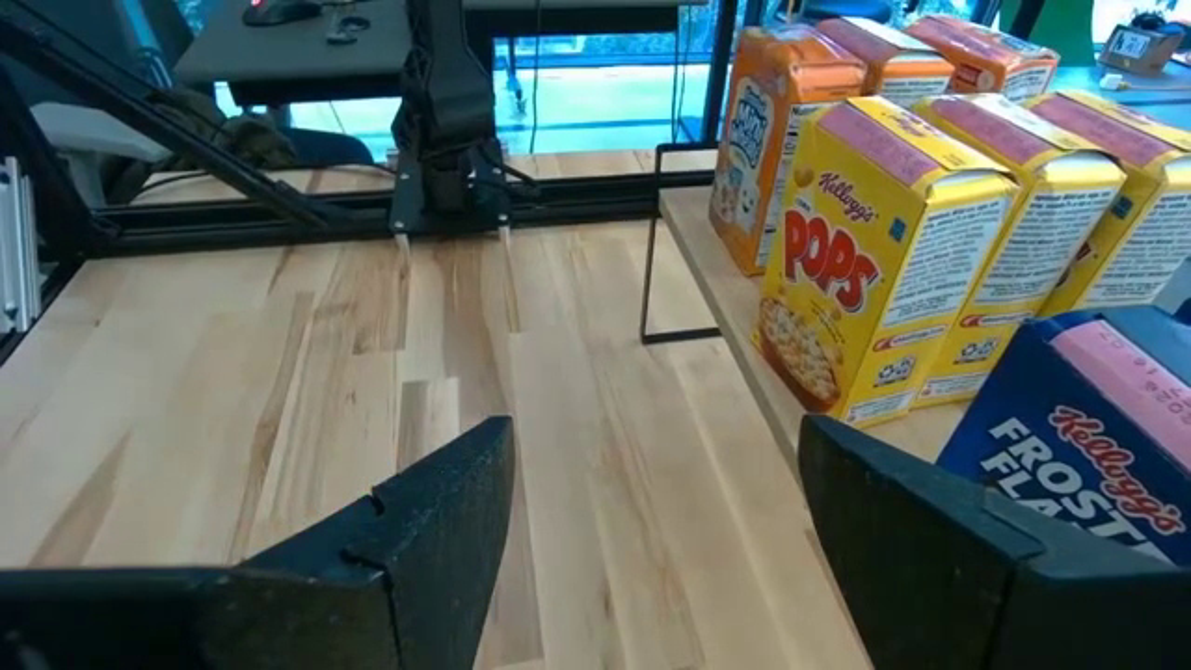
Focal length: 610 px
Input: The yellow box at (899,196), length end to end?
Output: 0.125 meters
